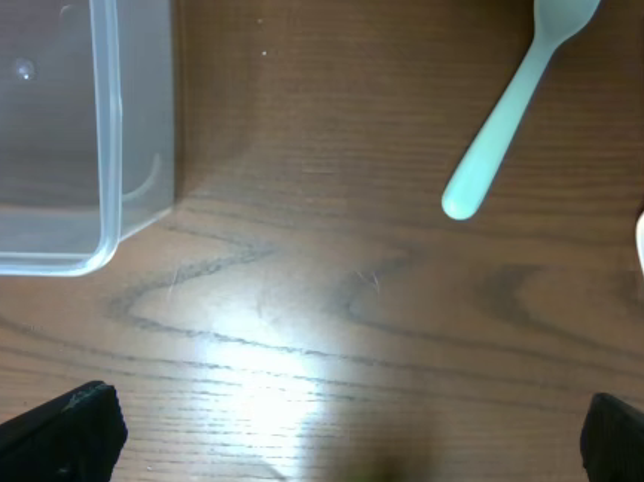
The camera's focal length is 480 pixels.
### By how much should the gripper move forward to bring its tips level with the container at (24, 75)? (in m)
Around 0.216 m to go.

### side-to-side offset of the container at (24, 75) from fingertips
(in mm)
184 mm left, more or less.

